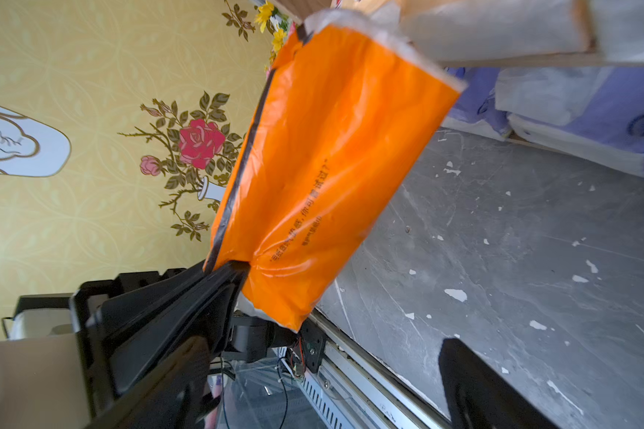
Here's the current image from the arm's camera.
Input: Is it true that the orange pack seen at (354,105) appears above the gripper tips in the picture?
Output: Yes
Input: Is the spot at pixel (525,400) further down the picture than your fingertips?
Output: Yes
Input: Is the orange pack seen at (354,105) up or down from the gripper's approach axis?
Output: Up
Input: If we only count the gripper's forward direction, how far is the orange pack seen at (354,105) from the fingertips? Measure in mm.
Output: 45 mm
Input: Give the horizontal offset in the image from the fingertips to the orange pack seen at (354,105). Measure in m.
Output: Right by 0.013 m
